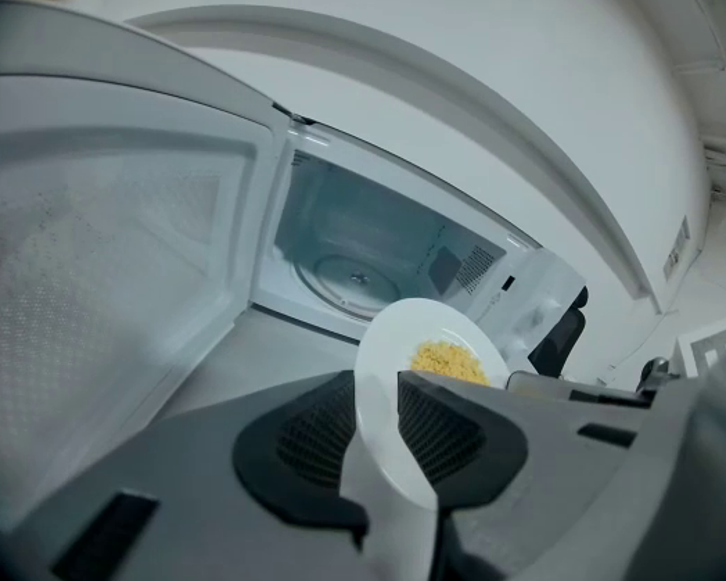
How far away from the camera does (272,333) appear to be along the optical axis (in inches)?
10.64

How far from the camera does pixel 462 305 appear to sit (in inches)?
11.38

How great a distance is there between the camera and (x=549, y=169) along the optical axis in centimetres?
67.5

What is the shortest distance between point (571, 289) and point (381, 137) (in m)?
0.797

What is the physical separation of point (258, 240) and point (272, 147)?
10.2 centimetres

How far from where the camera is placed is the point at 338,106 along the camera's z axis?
630 mm

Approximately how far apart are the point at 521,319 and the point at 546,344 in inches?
38.47

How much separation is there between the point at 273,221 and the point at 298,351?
16.5cm

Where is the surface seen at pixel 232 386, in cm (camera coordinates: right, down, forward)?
(-13.6, 10.1, 19.2)

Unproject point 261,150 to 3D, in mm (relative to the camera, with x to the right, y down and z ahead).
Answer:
(-85, -112, 141)

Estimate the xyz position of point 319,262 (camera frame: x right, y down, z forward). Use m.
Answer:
(-0.082, -0.051, 0.384)

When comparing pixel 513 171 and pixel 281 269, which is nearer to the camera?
pixel 281 269

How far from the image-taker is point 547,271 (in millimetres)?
203

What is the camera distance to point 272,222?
8.72 inches

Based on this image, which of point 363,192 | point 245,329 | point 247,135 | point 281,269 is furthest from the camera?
point 363,192

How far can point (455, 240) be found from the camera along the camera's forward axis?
367 mm

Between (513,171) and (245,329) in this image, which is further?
(513,171)

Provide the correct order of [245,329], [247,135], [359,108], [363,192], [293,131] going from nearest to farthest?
[247,135]
[293,131]
[245,329]
[363,192]
[359,108]

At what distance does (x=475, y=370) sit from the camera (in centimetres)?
13.9

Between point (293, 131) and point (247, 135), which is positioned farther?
point (293, 131)

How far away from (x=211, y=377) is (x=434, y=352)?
21.9 centimetres

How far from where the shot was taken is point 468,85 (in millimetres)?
491

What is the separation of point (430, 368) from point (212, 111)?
20.6cm
